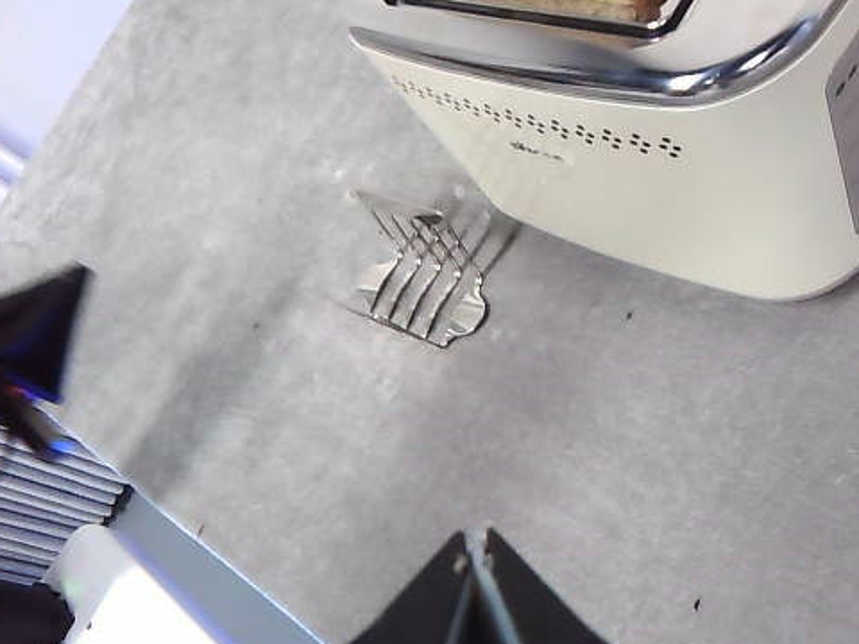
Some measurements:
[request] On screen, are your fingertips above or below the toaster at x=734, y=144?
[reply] below
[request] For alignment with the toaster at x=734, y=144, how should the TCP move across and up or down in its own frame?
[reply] 9 centimetres right / 5 centimetres up
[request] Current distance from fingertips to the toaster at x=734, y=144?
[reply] 23 centimetres
